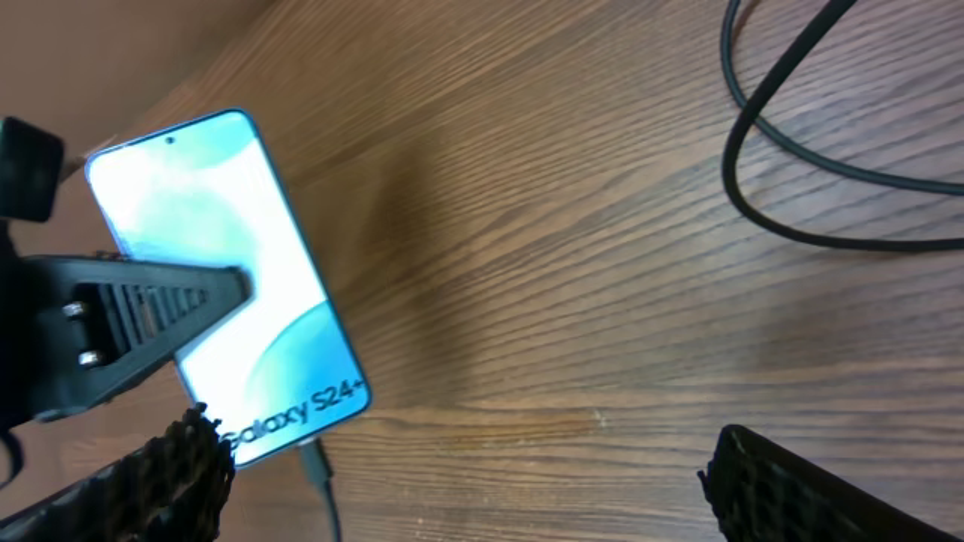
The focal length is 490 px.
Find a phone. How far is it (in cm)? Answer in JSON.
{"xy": [186, 185], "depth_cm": 22.2}
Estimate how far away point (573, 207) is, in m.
0.295
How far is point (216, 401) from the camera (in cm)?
22.4
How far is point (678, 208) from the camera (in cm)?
26.3
